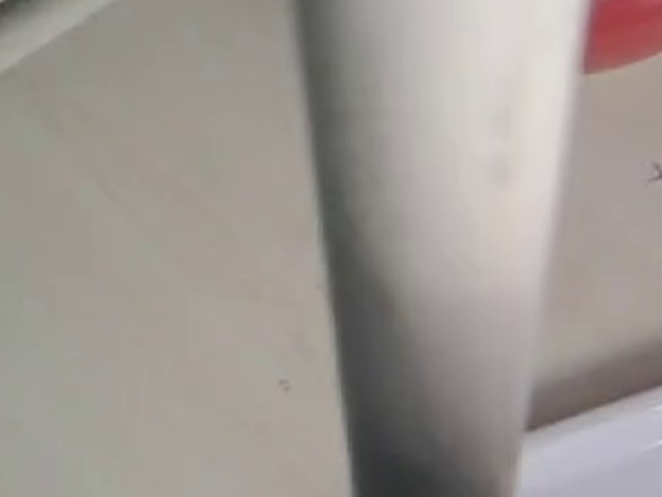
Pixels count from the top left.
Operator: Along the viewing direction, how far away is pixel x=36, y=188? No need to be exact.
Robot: Around 37 centimeters.
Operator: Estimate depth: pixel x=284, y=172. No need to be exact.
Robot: Around 36 centimeters.
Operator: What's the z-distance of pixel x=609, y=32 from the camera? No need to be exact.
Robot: Around 27 centimeters.
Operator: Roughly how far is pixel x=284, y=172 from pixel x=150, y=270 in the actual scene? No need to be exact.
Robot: Around 5 centimeters.
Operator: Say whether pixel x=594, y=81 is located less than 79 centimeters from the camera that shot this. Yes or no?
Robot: Yes.
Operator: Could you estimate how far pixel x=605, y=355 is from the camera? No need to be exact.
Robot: Around 34 centimeters.
